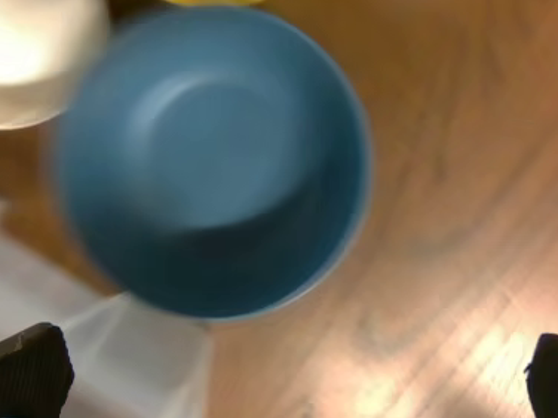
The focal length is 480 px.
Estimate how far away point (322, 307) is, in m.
0.327
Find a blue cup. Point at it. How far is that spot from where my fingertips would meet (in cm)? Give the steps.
Where the fingertips would meet: pixel (291, 370), depth ~ 9.5 cm
Blue cup: pixel (212, 150), depth ~ 31.5 cm
Forward = object depth - fingertip depth = 31.5 - 9.5 = 22.0 cm
Right of the fingertips ~ -5.2 cm
Down from the fingertips ~ -6.3 cm
Distance = sqrt(forward**2 + right**2 + down**2) = sqrt(22.0**2 + (-5.2)**2 + (-6.3)**2) = 23.5 cm
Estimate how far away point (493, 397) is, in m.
0.334
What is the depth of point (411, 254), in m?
0.324
